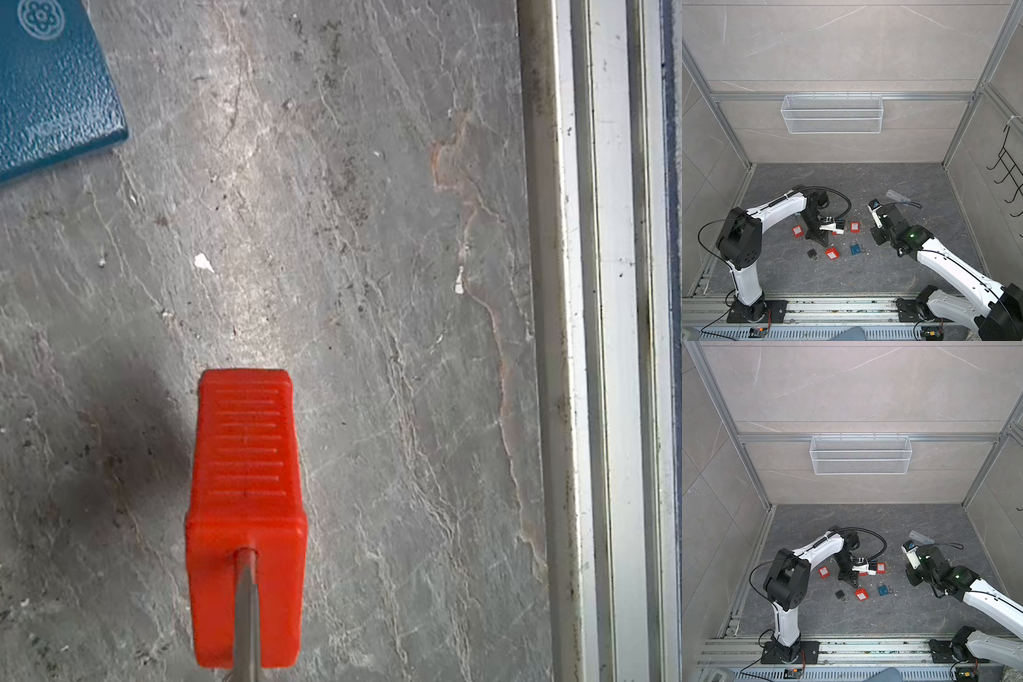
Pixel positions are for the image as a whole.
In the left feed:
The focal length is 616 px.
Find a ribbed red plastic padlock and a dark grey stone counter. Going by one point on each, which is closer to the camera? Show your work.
Ribbed red plastic padlock: pixel (245, 520), depth ≈ 9.9 cm
Dark grey stone counter: pixel (370, 303), depth ≈ 19.2 cm
Comparison: 9.9 < 19.2
Closer: ribbed red plastic padlock
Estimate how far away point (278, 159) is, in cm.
17.7
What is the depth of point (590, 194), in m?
0.230
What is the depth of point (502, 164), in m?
0.211
